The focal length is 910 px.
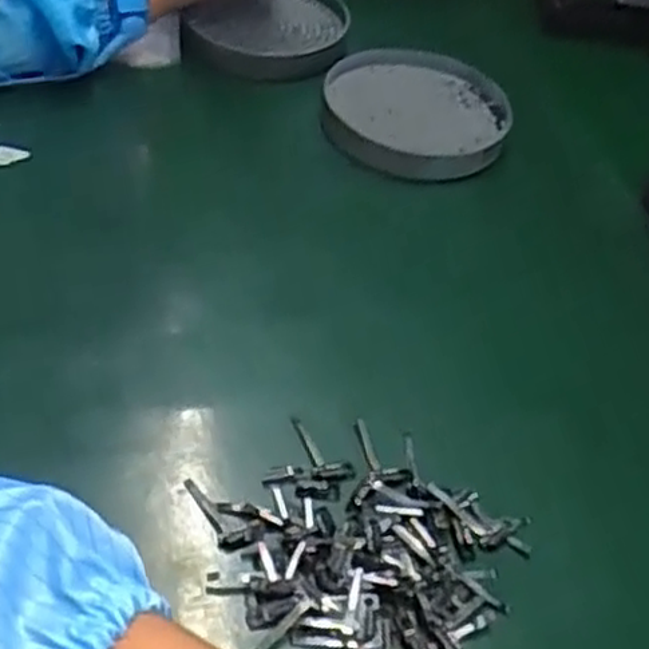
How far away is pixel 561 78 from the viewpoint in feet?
2.358

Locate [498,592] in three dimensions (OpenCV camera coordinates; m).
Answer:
(0.066, 0.102, 0.362)

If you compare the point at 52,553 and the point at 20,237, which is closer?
the point at 52,553

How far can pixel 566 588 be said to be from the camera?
1.235 feet

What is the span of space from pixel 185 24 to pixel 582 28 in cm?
30.1

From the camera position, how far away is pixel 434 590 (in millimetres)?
349

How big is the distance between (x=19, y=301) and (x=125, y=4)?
0.216 m

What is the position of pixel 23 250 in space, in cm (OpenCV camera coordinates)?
(-20.5, -5.0, 60.3)

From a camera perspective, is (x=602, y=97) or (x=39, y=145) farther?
(x=602, y=97)

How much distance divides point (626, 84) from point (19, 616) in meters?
0.617

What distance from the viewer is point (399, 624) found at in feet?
1.107

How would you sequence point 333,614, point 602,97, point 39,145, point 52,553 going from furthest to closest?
point 602,97, point 39,145, point 333,614, point 52,553

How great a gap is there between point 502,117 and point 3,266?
13.50 inches

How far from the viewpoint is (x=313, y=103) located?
0.575 metres

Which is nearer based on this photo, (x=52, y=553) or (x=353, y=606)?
(x=52, y=553)

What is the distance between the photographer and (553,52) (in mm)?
719

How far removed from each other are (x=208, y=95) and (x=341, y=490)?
309mm

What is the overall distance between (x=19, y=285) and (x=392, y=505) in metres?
0.356

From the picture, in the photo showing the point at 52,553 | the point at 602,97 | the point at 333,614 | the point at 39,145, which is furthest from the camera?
the point at 602,97

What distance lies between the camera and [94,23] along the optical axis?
0.546 meters

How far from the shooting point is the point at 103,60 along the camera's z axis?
57.3 centimetres

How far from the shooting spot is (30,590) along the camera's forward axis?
0.829 ft

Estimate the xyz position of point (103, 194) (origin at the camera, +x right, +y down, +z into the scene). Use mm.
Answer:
(-146, -86, 587)
